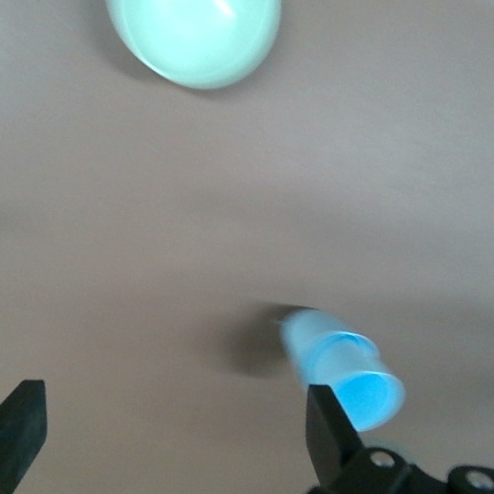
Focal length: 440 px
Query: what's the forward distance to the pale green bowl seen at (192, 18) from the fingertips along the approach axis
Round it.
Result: 0.26 meters.
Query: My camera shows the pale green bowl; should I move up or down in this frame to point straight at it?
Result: Up.
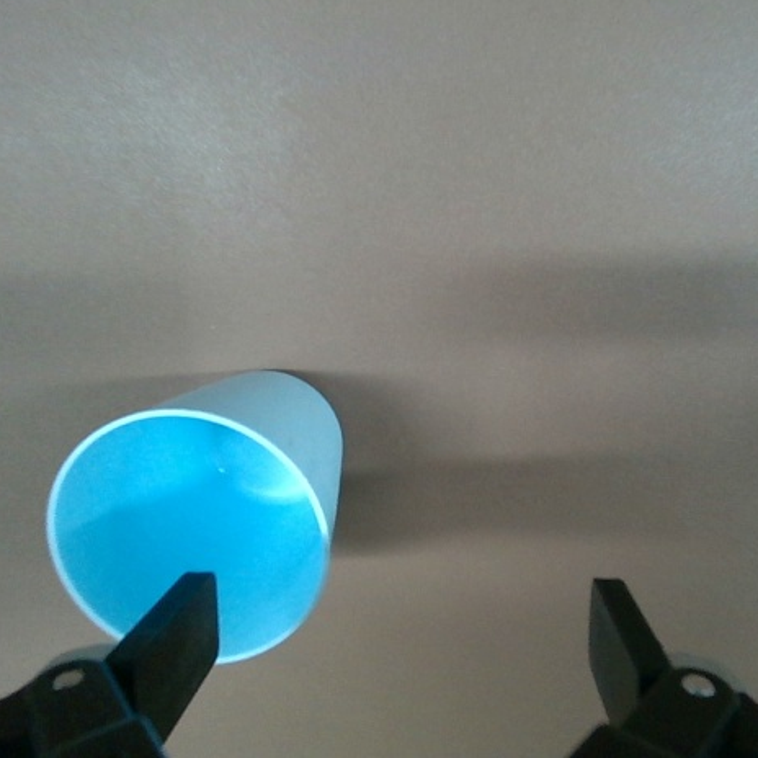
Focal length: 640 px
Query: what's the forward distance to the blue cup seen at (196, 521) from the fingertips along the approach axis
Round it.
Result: 0.06 meters.
